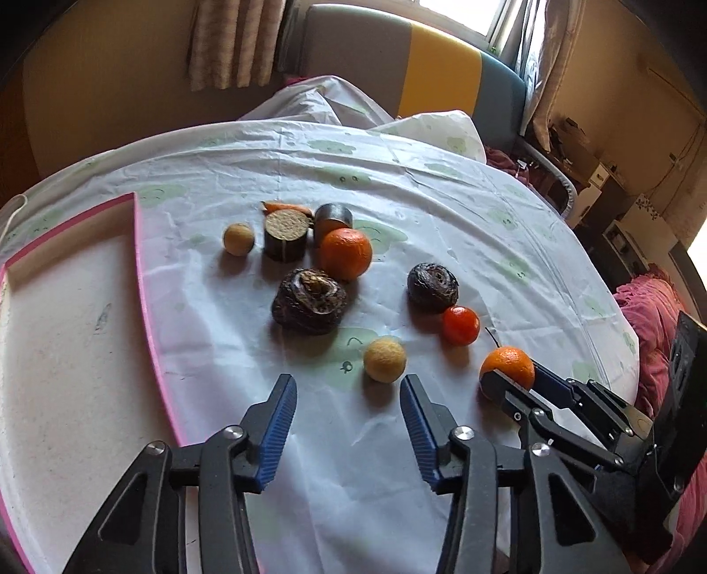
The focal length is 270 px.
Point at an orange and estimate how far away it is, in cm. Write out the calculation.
Position in the image: (344, 250)
Edge pixels: (319, 254), (372, 254)
Span in the image = 372 - 319 = 53 px
Physical span ~ 3.8 cm
Depth = focal length * physical span / span in the image = 270 * 3.8 / 53 = 19.4 cm
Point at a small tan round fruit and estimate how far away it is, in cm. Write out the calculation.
Position in the image: (384, 357)
Edge pixels: (369, 375), (400, 344)
Span in the image = sqrt((400 - 369)**2 + (375 - 344)**2) = 44 px
Physical span ~ 2.6 cm
Depth = focal length * physical span / span in the image = 270 * 2.6 / 44 = 16.0 cm
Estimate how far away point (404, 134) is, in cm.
53.0
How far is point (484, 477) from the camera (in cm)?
5.6
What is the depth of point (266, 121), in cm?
33.4
